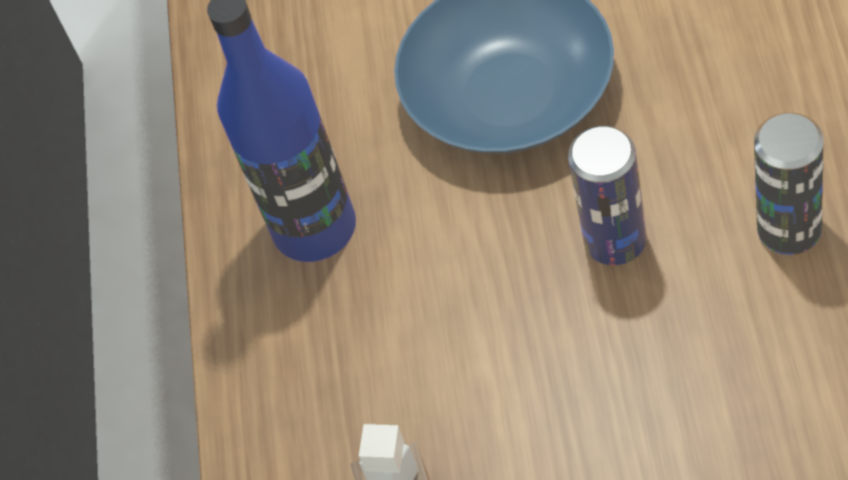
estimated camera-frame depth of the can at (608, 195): 1.48 metres
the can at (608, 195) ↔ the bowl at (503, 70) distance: 0.26 metres
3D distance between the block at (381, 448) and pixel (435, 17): 0.48 metres
